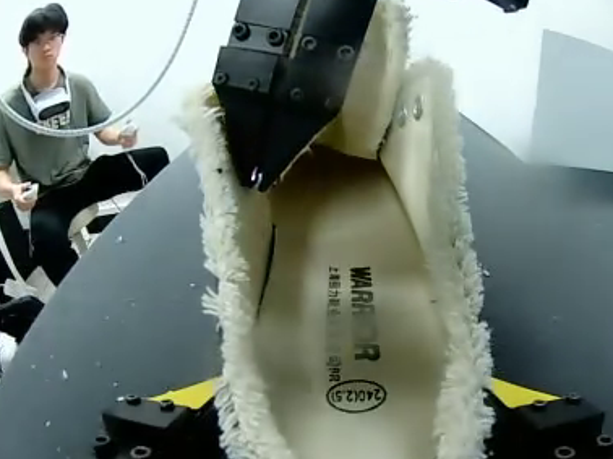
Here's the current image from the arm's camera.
**Question:** For this image, is pixel (510, 372) less than 0.05 meters away from the camera? Answer yes or no.
**Answer:** no

**Question:** Out of pixel (469, 60) and pixel (576, 169), which one is the farther away? Tell me briefly.
**Answer:** Pixel (469, 60) sits farther back.

**Question:** How far is pixel (325, 112) from where the picture was taken? Tell me briefly.
**Answer:** 0.105 meters.

**Question:** For this image, determine the depth of pixel (367, 321). Tell me briefly.
**Answer:** That's 0.116 meters.

**Question:** Q: distance between pixel (522, 424) and pixel (325, 112)? Tell me briefly.
**Answer:** Straight line: 0.104 meters.

**Question:** depth from camera for pixel (522, 424)
Tell me briefly.
**Answer:** Roughly 0.056 meters from the viewpoint.

**Question:** depth from camera for pixel (218, 171)
Tell me briefly.
**Answer:** Around 0.099 meters.

